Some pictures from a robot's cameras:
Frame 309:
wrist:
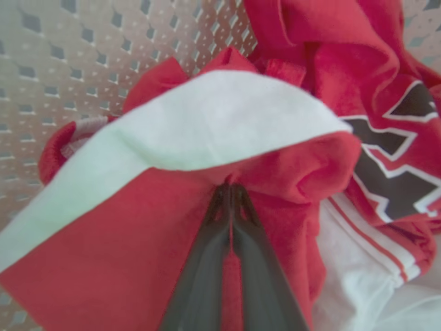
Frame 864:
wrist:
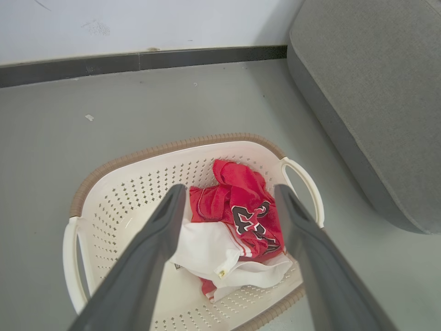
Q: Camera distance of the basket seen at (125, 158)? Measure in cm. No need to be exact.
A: around 28 centimeters
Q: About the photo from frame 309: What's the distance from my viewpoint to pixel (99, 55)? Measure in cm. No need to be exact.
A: around 10 centimeters
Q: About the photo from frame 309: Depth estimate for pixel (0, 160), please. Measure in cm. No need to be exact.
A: around 11 centimeters
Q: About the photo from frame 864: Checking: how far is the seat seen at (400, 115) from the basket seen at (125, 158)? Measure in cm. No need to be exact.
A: around 43 centimeters
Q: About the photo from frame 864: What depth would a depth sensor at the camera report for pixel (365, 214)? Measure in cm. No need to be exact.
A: around 51 centimeters
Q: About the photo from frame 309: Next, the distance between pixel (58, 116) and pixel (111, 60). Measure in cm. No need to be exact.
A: around 4 centimeters
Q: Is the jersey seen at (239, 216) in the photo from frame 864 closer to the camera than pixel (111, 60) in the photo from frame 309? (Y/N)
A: N
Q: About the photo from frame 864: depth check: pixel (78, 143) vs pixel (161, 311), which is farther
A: pixel (78, 143)
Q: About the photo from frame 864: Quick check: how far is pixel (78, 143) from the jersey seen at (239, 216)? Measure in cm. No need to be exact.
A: around 33 centimeters
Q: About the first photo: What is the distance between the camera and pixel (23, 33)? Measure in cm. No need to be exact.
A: around 7 centimeters
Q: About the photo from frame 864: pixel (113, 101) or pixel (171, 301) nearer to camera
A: pixel (171, 301)
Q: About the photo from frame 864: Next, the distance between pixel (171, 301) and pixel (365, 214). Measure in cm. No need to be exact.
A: around 46 centimeters
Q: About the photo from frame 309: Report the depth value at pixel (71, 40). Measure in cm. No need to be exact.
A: around 8 centimeters
